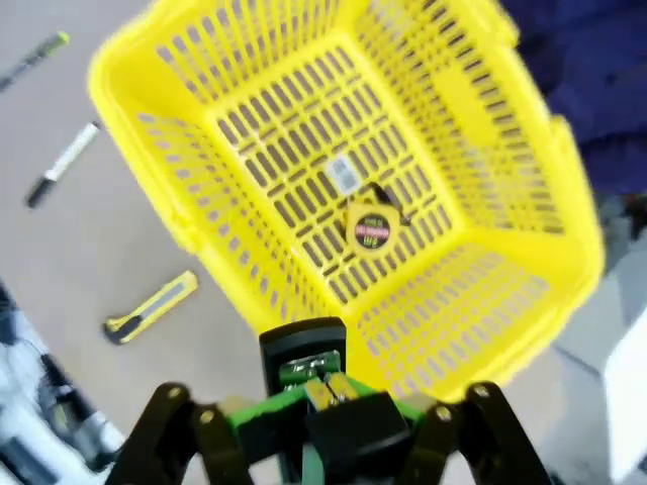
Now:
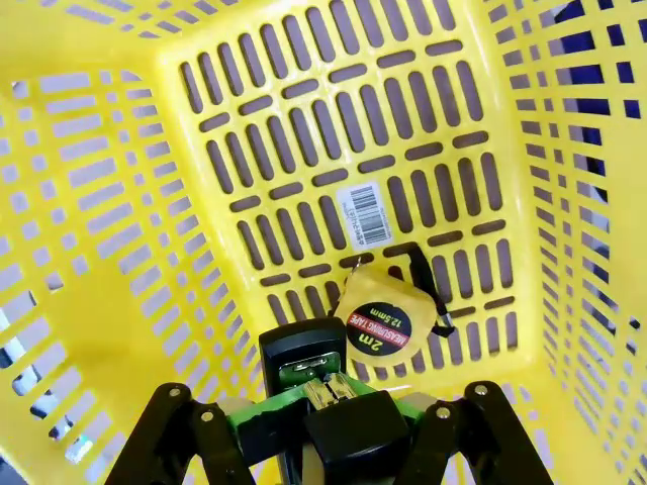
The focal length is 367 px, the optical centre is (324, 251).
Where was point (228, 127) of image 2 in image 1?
[256, 150]
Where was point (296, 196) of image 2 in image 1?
[304, 176]
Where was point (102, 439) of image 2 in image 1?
[271, 289]
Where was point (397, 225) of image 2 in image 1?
[360, 175]
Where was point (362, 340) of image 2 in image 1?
[365, 240]
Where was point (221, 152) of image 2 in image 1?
[256, 164]
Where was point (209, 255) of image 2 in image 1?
[265, 223]
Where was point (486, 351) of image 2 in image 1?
[435, 233]
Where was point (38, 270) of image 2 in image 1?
[217, 204]
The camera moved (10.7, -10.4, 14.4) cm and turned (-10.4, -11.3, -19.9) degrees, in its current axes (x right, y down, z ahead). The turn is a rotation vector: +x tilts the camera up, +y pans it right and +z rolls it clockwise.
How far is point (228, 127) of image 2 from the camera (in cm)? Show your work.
Match in image 1: (256, 150)
Lens distortion: too large to triangulate
Depth by eye ≈ 20.4 cm
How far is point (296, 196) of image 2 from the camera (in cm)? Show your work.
Match in image 1: (304, 176)
Lens distortion: small
Without the rotation = (304, 176) rotated by (10.4, 11.3, 19.9) degrees = (417, 113)
Shift in x = 417 − 296 = 121 px
Pixels from centre = 417 − 324 = 93 px
Depth = (focal length × move right − pixels from centre × move ahead) ÷ shift = (367 × 10.7 − 93 × 14.4) ÷ 121 = (3926.9 − 1339.2) ÷ 121 = 2587.7 ÷ 121 = 21.4 cm
